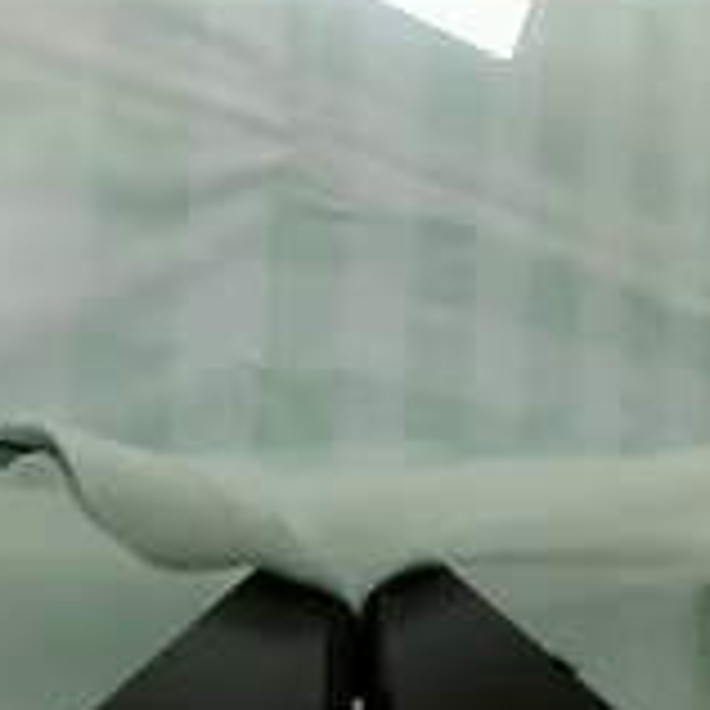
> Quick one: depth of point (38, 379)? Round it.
Roughly 36 cm.
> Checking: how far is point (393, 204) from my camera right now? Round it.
Roughly 47 cm.
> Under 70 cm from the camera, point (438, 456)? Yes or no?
Yes.
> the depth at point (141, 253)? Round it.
Roughly 39 cm.
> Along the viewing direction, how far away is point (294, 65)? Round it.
Roughly 44 cm.
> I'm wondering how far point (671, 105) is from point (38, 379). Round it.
Roughly 41 cm.
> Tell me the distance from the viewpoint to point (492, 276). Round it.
Roughly 50 cm.
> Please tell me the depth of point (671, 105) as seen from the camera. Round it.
Roughly 61 cm.
